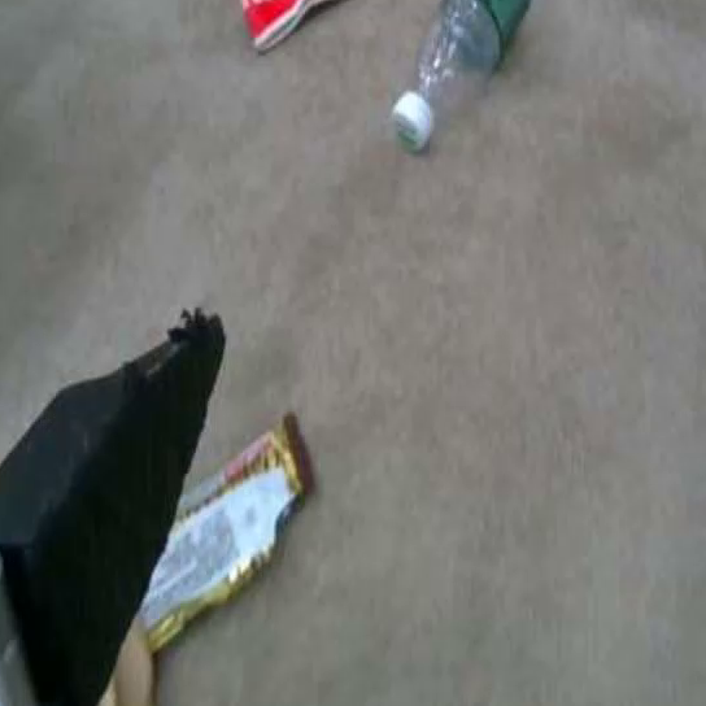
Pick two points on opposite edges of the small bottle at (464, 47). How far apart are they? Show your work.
Actual size ≈ 6.1 cm
Edges: (429, 30), (498, 64)
Apparent size = sqrt((498 - 429)^2 + (64 - 30)^2) = 77 px
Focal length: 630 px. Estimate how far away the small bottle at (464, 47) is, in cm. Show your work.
Depth = focal length * actual size / apparent size = 630 * 6.1 / 77 = 49.9 cm
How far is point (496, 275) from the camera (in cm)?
44.0
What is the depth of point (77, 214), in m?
0.545
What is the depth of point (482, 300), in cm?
43.2
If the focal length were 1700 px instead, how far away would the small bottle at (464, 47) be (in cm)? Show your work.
Depth = focal length * actual size / apparent size = 1700 * 6.1 / 77 = 134.7 cm
